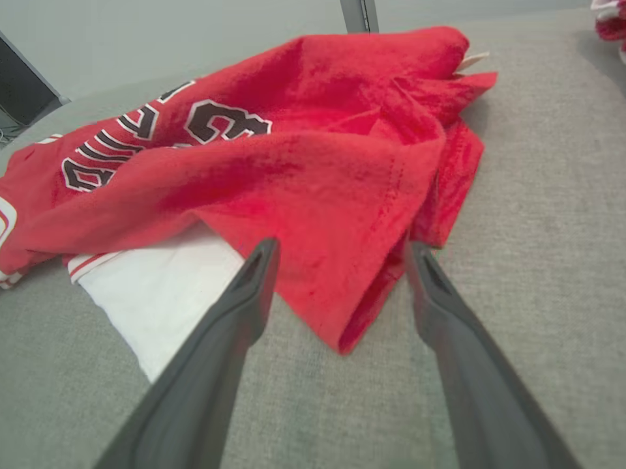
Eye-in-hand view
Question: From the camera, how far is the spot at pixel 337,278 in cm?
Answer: Approximately 14.0 cm.

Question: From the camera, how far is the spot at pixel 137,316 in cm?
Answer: Approximately 18.7 cm.

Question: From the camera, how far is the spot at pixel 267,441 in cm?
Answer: Approximately 12.7 cm.

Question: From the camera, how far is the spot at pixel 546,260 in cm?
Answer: Approximately 12.5 cm.

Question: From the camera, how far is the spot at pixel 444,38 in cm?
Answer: Approximately 16.6 cm.

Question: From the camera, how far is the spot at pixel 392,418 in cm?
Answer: Approximately 11.5 cm.

